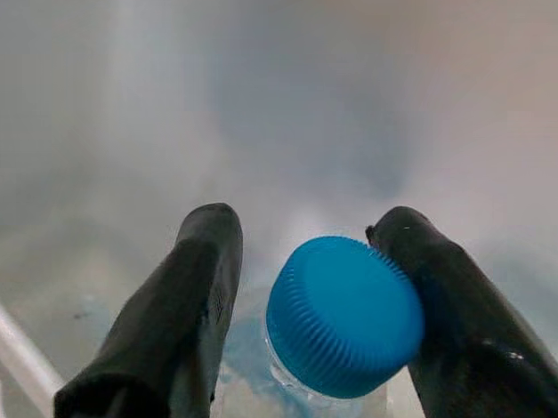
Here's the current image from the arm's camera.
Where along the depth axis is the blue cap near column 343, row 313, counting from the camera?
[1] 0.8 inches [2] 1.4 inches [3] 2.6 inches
3

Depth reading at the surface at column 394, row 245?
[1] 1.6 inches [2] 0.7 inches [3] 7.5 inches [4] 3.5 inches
4

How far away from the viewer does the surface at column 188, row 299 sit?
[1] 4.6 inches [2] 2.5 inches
2

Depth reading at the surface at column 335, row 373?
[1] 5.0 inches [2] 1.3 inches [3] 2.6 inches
3

